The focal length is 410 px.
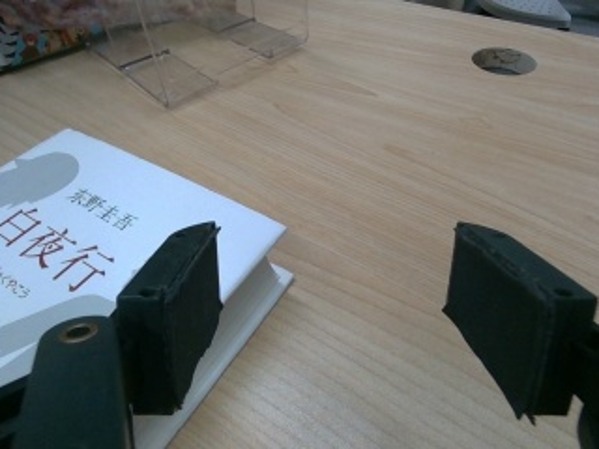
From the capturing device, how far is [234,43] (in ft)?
1.23

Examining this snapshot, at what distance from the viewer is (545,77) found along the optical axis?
30.9cm

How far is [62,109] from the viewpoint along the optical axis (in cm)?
30.8

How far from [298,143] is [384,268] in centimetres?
11.1

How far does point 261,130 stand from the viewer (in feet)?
0.91

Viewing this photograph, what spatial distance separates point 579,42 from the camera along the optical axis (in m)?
0.35

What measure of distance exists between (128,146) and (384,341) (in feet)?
0.68

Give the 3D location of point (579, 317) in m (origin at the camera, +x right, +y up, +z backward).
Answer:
(0.046, -0.015, -0.066)

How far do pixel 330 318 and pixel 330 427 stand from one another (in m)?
0.04

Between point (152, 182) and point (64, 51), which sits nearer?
point (152, 182)

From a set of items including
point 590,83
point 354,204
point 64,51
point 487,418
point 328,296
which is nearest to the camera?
point 487,418

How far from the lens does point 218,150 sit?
0.26 meters

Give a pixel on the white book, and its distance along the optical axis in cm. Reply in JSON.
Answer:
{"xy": [45, 253], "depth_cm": 16.0}

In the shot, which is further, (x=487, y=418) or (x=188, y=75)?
(x=188, y=75)

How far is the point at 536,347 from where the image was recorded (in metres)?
0.07

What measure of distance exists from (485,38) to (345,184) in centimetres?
23.6

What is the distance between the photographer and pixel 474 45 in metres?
0.35

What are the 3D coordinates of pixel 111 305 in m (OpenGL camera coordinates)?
(-0.065, -0.028, -0.139)
